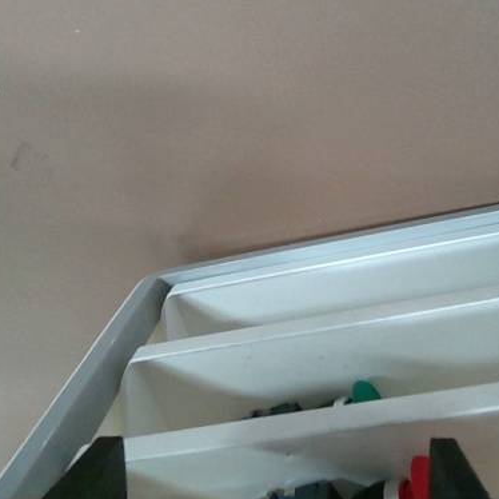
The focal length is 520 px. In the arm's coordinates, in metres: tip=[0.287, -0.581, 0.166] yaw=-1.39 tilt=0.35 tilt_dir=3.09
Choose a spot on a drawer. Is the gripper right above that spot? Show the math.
Drawer: pixel (439, 347)
Where the gripper would land: (283, 434)
Error right in the picture: about 0.063 m
Error up in the picture: about -0.006 m (as if seen from straight overhead; perspective puts the point's pixel above the landing spot)
Picture right, in the arm's axes = (cos(yaw), sin(yaw)) = (cos(-1.39), sin(-1.39)) = (0.180, -0.984)
Picture up, in the arm's axes = (-sin(yaw), cos(yaw)) = (0.984, 0.180)
Move = error right * picture right + error up * picture up = 0.063 * (0.180, -0.984) + (-0.006) * (0.984, 0.180) = (0.005, -0.063) m
Goal = tip + move = (0.287, -0.581) + (0.005, -0.063) = (0.292, -0.644) m
Distance to move = sqrt(0.005^2 + (-0.063)^2) = 0.063 m
Lined up (within 0.02 m)? 0.063 >= 0.02, so no
